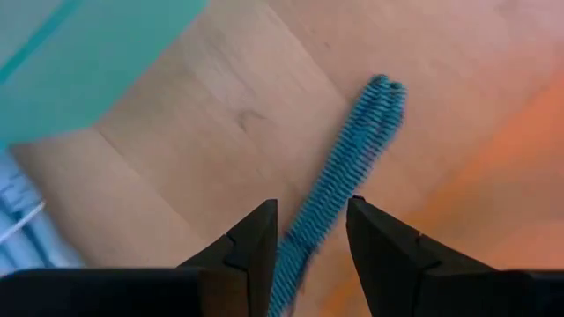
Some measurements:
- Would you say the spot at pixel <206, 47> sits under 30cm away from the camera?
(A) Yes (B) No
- (A)
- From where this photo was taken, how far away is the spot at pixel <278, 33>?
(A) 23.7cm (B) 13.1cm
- (B)
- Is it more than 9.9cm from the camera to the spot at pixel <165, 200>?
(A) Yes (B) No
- (A)
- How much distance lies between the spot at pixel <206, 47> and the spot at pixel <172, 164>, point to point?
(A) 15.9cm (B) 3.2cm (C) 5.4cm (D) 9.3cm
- (C)
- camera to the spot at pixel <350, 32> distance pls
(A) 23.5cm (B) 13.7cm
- (B)
